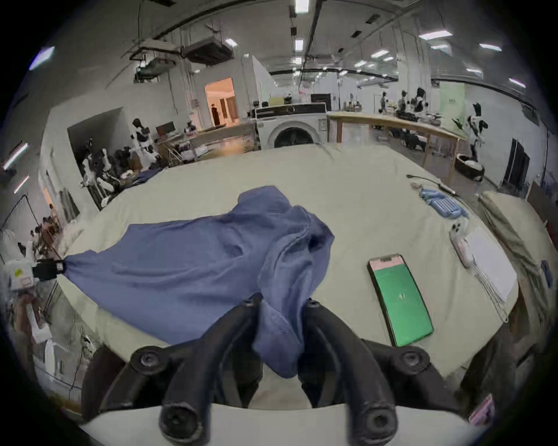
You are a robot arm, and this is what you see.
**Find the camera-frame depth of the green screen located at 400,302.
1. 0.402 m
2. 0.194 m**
2

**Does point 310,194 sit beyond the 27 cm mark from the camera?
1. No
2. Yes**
2

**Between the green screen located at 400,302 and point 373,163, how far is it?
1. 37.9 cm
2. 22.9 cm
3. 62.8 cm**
3

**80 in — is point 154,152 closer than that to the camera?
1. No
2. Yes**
1

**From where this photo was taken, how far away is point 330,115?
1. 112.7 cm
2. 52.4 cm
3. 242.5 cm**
1

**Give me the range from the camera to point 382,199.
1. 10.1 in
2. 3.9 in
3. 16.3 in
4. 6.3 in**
3

